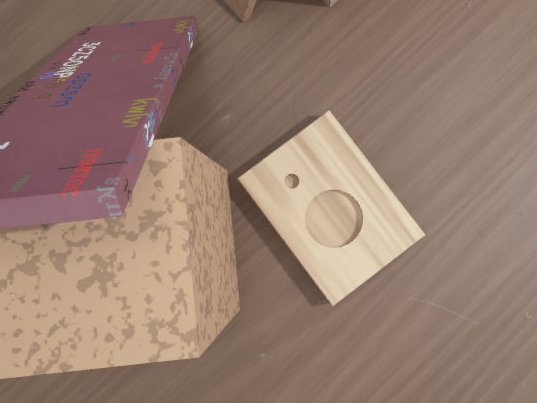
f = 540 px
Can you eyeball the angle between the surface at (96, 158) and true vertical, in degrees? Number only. 36
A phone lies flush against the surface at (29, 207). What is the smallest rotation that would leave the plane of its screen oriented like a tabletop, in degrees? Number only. 36
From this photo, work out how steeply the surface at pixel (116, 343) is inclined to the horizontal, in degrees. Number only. 0
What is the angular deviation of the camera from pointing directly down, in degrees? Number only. 5
